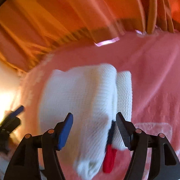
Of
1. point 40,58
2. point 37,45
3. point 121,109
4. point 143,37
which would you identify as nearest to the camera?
point 121,109

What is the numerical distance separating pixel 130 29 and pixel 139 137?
40.7 cm

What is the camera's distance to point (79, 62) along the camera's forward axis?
0.323 meters

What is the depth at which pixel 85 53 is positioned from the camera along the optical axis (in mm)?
336

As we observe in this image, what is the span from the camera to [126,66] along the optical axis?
8.98 inches

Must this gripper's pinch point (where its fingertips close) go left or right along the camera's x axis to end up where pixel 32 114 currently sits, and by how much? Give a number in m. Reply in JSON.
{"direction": "left", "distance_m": 0.275}

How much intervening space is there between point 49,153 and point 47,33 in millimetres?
513

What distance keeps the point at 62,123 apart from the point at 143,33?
1.383 feet

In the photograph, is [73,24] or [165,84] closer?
[165,84]

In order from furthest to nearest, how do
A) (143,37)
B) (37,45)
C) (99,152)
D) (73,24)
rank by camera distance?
(37,45) > (73,24) > (143,37) > (99,152)

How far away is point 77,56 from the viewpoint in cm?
35.3

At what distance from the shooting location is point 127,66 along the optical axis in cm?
22.7

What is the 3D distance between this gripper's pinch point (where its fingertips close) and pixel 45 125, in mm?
122

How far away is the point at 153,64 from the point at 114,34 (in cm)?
19.6

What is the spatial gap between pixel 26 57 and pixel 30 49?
0.383 feet

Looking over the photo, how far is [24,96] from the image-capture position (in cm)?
43.4

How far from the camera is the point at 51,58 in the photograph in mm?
464

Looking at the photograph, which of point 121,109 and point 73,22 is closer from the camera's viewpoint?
point 121,109

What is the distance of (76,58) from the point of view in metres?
0.345

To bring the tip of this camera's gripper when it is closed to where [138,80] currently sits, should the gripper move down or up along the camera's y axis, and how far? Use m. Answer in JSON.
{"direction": "up", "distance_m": 0.064}

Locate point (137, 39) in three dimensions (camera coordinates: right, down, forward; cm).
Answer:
(18.5, -20.3, 25.7)

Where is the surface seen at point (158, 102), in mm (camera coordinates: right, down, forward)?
(161, 30, 152)

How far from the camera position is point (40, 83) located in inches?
15.41

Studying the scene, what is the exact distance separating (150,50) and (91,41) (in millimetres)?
268

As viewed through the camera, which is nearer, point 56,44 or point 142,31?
point 142,31

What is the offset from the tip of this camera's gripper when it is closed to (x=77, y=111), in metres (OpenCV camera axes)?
(-0.031, 0.001, 0.023)

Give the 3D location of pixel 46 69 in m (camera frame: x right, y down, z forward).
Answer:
(-0.238, -0.113, 0.422)
